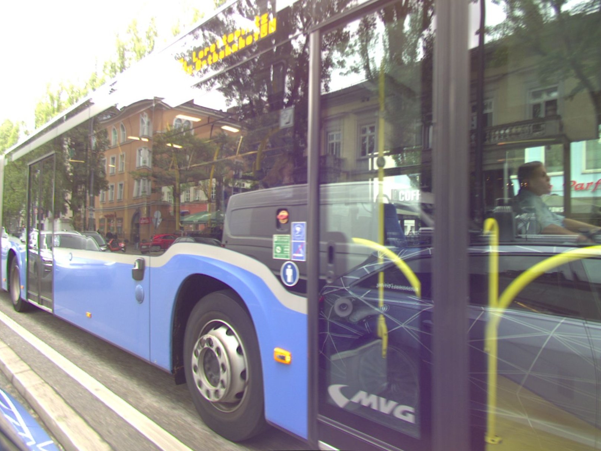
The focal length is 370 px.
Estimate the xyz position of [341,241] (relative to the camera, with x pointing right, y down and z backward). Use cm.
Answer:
(27, 10, -243)

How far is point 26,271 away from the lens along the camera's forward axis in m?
6.02

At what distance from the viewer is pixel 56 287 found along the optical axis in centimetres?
637

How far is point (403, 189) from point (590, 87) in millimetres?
664

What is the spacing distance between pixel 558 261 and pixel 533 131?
1.86 m

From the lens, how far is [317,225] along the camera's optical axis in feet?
6.19

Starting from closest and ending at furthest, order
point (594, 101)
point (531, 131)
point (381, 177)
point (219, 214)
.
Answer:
point (594, 101) → point (381, 177) → point (219, 214) → point (531, 131)

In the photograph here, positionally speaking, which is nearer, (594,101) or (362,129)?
(594,101)

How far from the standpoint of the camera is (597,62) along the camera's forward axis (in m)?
1.08

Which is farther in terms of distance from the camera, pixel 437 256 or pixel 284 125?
pixel 437 256

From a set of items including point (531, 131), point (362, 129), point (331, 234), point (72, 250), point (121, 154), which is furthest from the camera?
point (121, 154)

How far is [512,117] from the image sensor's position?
3078mm

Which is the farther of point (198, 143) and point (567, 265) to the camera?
point (198, 143)

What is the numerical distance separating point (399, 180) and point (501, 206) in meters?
1.79

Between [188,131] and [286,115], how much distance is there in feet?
3.33

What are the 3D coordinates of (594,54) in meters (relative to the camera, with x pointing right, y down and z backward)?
(0.92, -0.52, -1.14)

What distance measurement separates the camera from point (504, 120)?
10.1ft

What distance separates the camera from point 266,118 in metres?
2.10

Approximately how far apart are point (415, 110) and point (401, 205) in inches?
15.2

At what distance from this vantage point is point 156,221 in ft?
24.4

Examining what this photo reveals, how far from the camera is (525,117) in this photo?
3.01m

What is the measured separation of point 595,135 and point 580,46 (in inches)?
10.7

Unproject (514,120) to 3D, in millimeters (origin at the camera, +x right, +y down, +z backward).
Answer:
(1785, -847, -3060)
